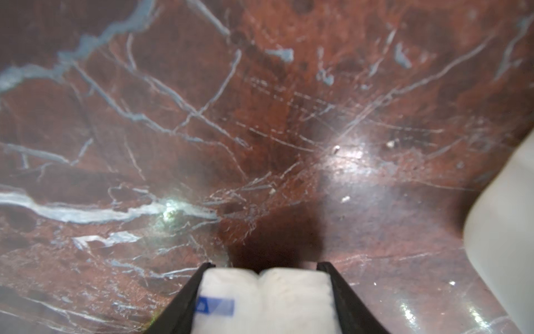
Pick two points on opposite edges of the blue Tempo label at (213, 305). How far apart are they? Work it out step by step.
Actual span: about 1.4 cm
Edges: (196, 304), (234, 308)
Apparent span = sqrt((234 - 196)^2 + (308 - 304)^2) = 38 px
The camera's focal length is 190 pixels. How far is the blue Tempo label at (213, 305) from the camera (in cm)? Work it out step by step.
Distance = focal length * actual span / apparent span = 190 * 1.4 / 38 = 7.0 cm
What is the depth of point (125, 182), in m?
0.08
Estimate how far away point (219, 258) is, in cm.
10.1
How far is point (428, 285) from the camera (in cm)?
10.9
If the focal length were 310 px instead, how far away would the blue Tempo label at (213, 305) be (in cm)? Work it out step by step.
Distance = focal length * actual span / apparent span = 310 * 1.4 / 38 = 11.4 cm
